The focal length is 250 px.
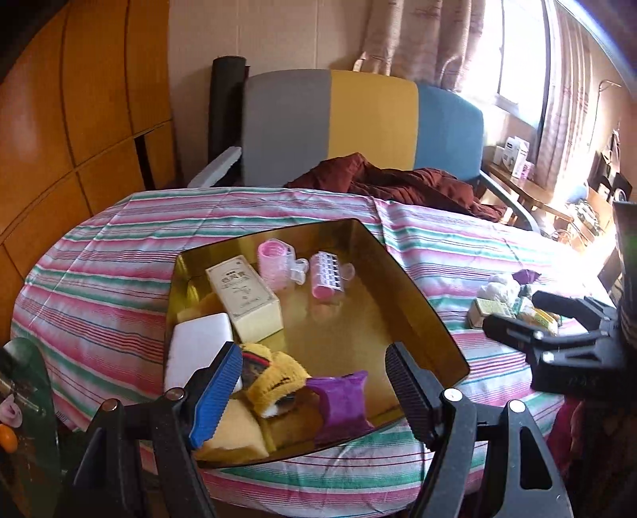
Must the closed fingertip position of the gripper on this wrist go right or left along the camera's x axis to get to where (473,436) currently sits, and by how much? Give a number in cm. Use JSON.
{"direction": "right", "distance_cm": 4.8}

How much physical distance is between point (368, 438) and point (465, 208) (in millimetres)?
690

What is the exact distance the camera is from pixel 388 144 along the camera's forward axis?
2.910 feet

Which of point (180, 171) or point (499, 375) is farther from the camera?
point (180, 171)

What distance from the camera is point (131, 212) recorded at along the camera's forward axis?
1.648ft

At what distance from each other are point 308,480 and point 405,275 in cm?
24.5

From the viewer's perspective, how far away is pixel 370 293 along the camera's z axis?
0.32 meters

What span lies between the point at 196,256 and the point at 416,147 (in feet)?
3.25

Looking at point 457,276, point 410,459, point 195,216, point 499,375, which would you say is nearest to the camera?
point 410,459

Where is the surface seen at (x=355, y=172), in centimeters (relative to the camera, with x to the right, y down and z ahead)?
(12.0, -30.0, 63.9)

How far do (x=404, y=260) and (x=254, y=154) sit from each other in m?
0.85

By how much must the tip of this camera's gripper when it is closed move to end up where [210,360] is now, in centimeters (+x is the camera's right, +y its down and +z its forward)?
(-7.8, 2.7, 3.8)

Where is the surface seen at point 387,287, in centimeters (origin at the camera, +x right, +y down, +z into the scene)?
(10.0, 1.2, 32.2)

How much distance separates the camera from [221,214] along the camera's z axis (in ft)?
1.54

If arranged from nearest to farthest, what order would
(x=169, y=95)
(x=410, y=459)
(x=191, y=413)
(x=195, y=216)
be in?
(x=191, y=413), (x=410, y=459), (x=195, y=216), (x=169, y=95)

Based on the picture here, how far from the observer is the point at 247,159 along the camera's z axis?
0.96 meters

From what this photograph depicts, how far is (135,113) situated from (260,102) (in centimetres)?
59.4

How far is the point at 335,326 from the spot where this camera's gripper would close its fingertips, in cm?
15.9

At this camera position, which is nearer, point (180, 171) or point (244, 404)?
point (244, 404)

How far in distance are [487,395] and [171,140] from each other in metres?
1.58

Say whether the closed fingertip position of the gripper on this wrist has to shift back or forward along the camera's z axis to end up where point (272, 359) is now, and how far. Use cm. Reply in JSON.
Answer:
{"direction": "forward", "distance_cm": 7.7}

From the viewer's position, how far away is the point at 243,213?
0.47 m

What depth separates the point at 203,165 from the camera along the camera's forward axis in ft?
3.97

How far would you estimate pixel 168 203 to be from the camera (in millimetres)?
522

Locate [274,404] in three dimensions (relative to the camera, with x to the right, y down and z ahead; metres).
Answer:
(-0.032, 0.104, 0.183)

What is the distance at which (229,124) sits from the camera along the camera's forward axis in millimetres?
914

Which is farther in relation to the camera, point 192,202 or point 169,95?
point 169,95
